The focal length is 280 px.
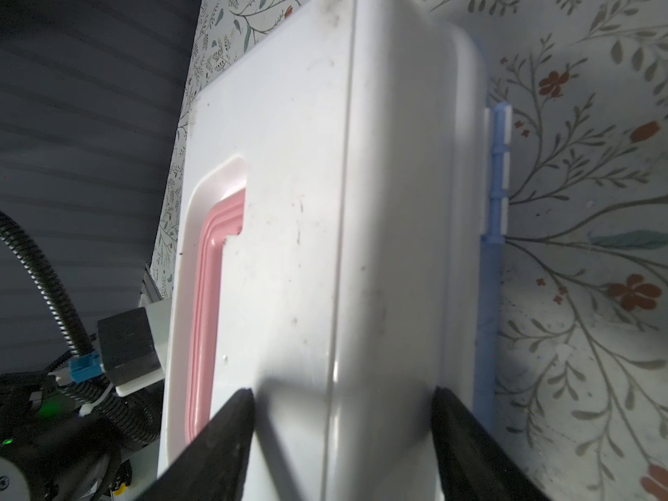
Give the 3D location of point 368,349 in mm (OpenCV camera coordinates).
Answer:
(9, 23, 71)

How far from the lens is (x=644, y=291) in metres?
0.118

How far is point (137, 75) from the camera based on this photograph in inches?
21.57

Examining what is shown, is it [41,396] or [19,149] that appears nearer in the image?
[41,396]

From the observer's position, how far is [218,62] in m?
0.456

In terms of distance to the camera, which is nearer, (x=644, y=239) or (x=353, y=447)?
(x=353, y=447)

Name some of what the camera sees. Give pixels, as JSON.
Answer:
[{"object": "blue hinge", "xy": [497, 173]}]

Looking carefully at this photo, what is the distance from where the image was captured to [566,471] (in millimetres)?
134

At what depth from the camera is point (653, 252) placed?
0.383ft

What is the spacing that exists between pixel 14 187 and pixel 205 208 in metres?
0.603

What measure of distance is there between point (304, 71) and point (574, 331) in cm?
16.3

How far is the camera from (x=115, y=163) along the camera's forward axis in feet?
1.892

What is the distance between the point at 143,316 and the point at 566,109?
0.273 meters

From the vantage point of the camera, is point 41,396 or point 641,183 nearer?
point 641,183

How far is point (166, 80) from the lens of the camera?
1.901 feet

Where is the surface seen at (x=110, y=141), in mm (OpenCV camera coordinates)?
(-434, -200, 559)

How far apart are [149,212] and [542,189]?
0.728 meters

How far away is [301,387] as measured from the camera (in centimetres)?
7.8
